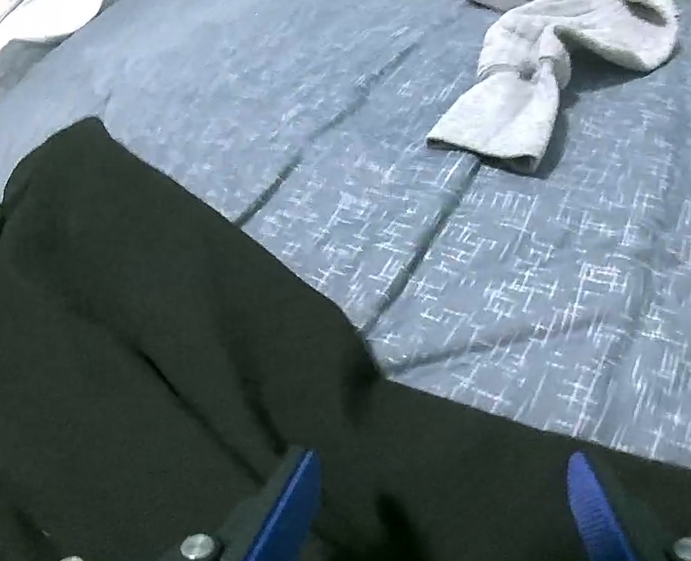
Input: What depth would a depth sensor at the camera report for the point at (210,505)? No need to be exact.
Output: 6 inches.
Input: Find the distance between the point at (493,326) and the camera. No need to be exact.
Output: 8 inches.
Input: What's the camera depth reading for the point at (541,10)? No need to be exact.
Output: 13 inches.
Input: What is the depth value of the point at (626,280)? No need to be exact.
Output: 7 inches.
Input: Estimate the real-world distance between the point at (210,505) and the point at (493,326). No need to be exact.
Output: 5 inches.
Input: Could you tell me how far apart the point at (245,367) and the point at (265,430) really are? No need to be exact.
Output: 1 inch.
Input: does the point at (245,367) sit further than 3 inches away from the lens
Output: Yes.
